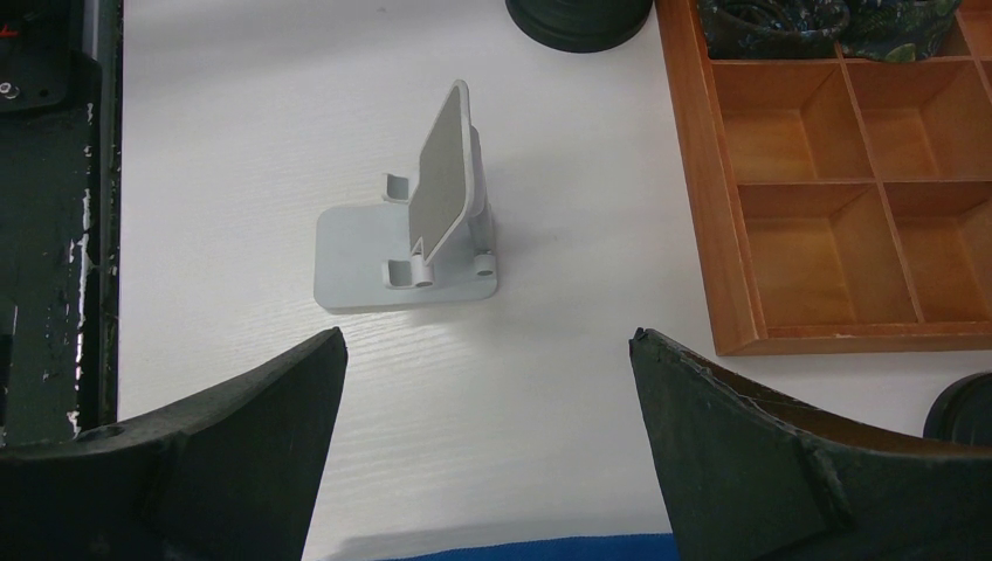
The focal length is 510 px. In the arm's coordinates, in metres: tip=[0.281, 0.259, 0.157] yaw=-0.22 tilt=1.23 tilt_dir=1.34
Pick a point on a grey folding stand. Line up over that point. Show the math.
Grey folding stand: at (432, 219)
Spot straight below the gripper: (481, 398)
Error right in the picture ≈ -0.025 m
Error up in the picture ≈ 0.073 m
Picture right, in the arm's axes = (cos(yaw), sin(yaw)) = (cos(-0.22), sin(-0.22)) = (0.976, -0.218)
Picture up, in the arm's axes = (-sin(yaw), cos(yaw)) = (0.218, 0.976)
Move = error right × picture right + error up × picture up = -0.025 × (0.976, -0.218) + 0.073 × (0.218, 0.976) = (-0.008, 0.077) m
Target = tip + move = (0.281, 0.259) + (-0.008, 0.077) = (0.273, 0.336) m
Length of the move = √((-0.008)² + 0.077²) = 0.077 m
Lined up already (within 0.02 m)? 0.077 ≥ 0.02, so no
